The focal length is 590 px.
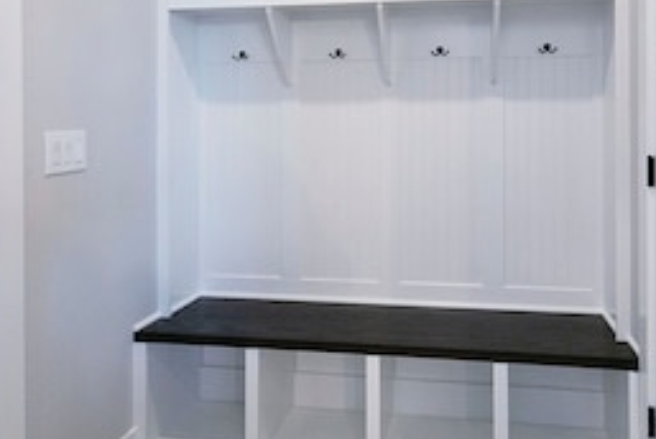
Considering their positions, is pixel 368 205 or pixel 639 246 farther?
pixel 368 205

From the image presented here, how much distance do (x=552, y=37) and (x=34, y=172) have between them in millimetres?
1797

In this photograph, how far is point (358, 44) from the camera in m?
2.30

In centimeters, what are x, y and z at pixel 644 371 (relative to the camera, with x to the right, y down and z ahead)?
(97, 44, 177)

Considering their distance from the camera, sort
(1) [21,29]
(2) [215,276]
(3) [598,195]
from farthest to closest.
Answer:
(2) [215,276]
(3) [598,195]
(1) [21,29]

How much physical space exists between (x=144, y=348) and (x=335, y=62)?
50.4 inches

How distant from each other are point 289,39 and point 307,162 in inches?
20.1

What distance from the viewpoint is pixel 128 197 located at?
214 centimetres

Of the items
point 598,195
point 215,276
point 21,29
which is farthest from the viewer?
point 215,276

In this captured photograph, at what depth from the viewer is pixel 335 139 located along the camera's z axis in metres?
2.40

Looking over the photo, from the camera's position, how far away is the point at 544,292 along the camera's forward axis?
7.44 ft

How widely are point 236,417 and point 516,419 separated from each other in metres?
1.13

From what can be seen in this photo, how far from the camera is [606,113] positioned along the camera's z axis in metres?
2.07

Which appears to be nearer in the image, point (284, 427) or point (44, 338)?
point (44, 338)

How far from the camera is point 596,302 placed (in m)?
2.22

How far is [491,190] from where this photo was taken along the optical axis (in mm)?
2261

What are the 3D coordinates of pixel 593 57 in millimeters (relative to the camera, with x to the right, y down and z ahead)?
(1025, -627, 2067)

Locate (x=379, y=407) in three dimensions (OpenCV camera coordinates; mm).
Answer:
(195, 603, 2079)

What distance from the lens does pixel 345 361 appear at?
2.55 m

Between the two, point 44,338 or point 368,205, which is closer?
point 44,338

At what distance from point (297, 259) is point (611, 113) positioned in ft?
4.49

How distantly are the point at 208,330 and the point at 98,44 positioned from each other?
1.04m

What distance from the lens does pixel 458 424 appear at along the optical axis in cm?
242
